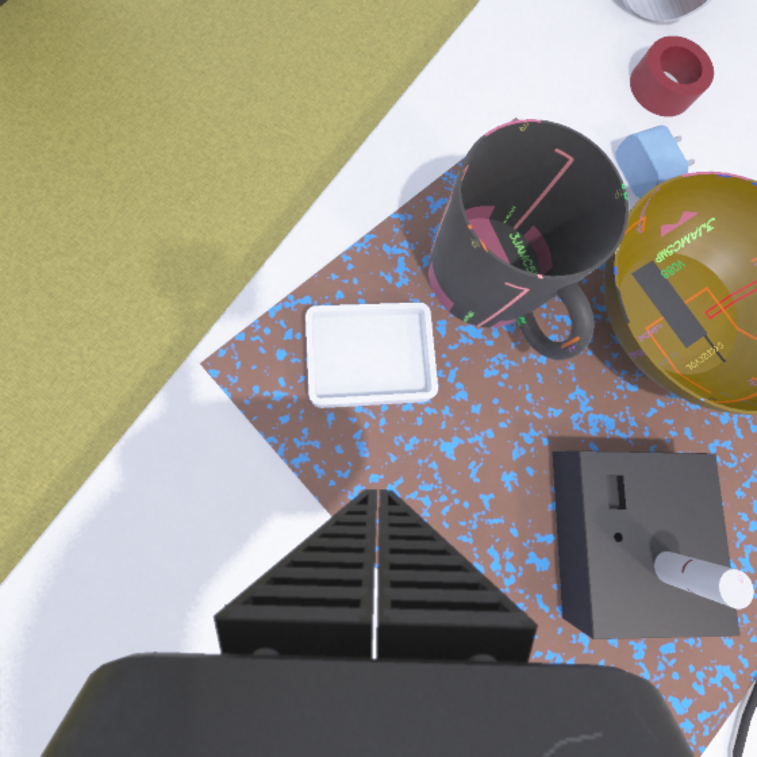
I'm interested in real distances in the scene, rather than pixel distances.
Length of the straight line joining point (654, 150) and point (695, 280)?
about 8.9 centimetres
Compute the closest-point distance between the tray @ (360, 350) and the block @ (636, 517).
about 8.0 centimetres
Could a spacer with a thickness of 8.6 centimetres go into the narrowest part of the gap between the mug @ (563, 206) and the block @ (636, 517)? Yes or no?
no
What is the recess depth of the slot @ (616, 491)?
about 0.6 centimetres
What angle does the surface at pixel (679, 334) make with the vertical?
about 90°
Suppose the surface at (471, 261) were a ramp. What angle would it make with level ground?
about 89°
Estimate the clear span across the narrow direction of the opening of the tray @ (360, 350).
about 5.0 centimetres
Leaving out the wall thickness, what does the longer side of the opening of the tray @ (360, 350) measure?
about 6.6 centimetres
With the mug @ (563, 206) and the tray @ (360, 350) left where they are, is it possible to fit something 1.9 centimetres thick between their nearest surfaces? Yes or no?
no
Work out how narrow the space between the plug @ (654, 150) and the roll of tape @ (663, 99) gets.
about 2.7 centimetres
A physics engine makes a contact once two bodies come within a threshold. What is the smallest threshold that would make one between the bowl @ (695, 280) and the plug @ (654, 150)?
about 2.3 centimetres
